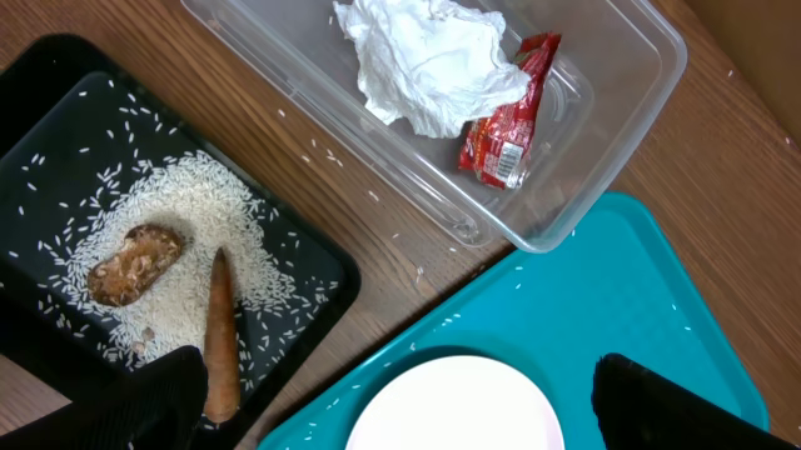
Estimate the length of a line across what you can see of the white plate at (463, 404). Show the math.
True size ≈ 15.3 cm
Edges: (369, 403), (548, 403)
Size in pixels = 548 − 369 = 179 px
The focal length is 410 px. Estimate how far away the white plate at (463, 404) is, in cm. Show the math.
Distance from the camera = focal length × true size ÷ size in pixels = 410 × 15.3 ÷ 179 = 35.0 cm
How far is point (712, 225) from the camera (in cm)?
40.0
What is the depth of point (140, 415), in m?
0.072
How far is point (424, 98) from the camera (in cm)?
29.7
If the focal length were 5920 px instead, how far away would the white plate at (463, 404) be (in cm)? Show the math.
Distance from the camera = focal length × true size ÷ size in pixels = 5920 × 15.3 ÷ 179 = 506.0 cm
